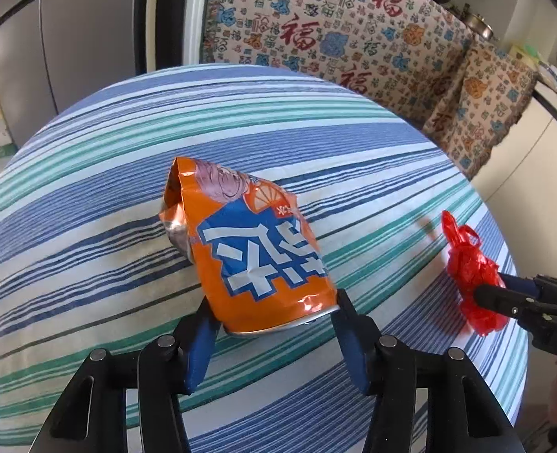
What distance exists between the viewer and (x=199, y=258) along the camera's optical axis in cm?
9.8

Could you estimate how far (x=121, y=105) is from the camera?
0.213 meters

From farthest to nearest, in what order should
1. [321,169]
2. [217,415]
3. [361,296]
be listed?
[321,169]
[361,296]
[217,415]

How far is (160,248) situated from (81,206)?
0.078 m

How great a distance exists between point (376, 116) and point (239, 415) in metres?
0.380

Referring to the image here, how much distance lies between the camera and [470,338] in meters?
0.145

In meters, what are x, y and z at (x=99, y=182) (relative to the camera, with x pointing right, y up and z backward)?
(-0.139, 0.035, -0.151)

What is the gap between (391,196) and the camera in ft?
0.700

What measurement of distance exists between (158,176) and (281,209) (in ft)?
0.349

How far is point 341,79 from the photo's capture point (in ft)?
2.279

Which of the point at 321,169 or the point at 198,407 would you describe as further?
the point at 321,169

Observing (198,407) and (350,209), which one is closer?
(198,407)

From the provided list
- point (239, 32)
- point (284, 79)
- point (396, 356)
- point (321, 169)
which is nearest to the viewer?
point (396, 356)

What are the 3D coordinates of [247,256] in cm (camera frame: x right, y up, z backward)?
(-1.3, -1.3, -10.3)

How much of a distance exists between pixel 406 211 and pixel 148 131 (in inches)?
9.97

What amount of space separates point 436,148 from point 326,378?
14.69 inches

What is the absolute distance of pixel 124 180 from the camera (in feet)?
0.515

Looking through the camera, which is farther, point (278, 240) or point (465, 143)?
point (465, 143)

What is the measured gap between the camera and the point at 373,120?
0.999 ft

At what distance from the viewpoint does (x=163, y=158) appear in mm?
177

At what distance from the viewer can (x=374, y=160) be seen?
9.48 inches

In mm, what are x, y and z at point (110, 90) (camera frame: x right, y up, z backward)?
(-223, 186, -231)

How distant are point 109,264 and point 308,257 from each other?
0.383ft
